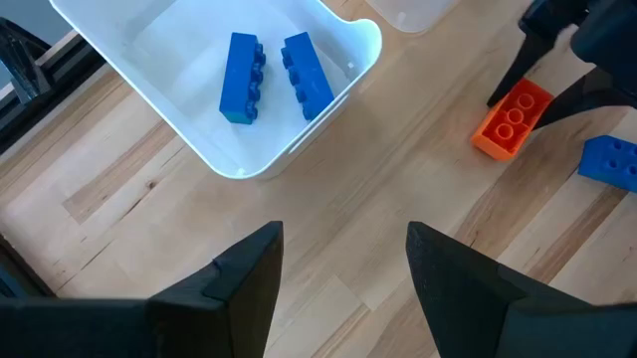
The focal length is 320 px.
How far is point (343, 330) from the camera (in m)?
0.259
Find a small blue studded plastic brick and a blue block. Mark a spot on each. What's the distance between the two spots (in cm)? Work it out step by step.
Small blue studded plastic brick: at (609, 157), depth ~ 25.4 cm
Blue block: at (309, 80), depth ~ 24.8 cm
Difference in the image plane ~ 24.6 cm
Depth difference = 25.4 - 24.8 = 0.6 cm
Total distance = sqrt(difference in the image plane**2 + depth difference**2) = sqrt(24.6**2 + 0.6**2) = 24.6 cm
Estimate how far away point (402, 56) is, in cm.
28.7
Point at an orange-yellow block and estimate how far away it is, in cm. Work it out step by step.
Pixel: (503, 132)
Edge pixels: (488, 153), (535, 84)
Size in pixels = sqrt((535 - 488)**2 + (153 - 84)**2) = 83 px
Physical size ~ 6.4 cm
Distance = focal length * physical size / size in pixels = 320 * 6.4 / 83 = 24.7 cm
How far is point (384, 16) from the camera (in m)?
0.291
